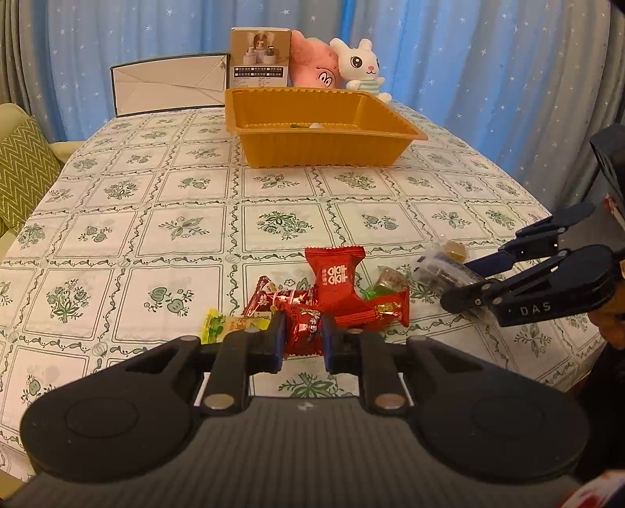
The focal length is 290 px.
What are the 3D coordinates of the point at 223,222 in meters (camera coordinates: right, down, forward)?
(-0.080, -0.024, 0.278)

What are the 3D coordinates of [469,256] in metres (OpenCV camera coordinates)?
(0.173, 0.009, 0.274)

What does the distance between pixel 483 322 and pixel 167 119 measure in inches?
23.96

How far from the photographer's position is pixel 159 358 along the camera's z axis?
0.078 metres

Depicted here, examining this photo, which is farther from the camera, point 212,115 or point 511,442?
point 212,115

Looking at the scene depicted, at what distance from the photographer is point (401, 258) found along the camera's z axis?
0.263m

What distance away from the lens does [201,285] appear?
0.718 feet

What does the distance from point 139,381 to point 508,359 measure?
24.8cm

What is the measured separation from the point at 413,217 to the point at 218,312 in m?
0.235

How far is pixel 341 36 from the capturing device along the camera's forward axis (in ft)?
2.249

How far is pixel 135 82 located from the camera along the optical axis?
1.581 feet

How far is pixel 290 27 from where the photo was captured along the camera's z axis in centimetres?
70.3

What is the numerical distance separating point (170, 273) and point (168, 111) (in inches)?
19.02

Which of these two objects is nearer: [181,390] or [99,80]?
[181,390]

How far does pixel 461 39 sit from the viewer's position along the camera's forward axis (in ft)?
2.219

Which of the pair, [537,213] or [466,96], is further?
[466,96]

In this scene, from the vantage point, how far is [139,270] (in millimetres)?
220
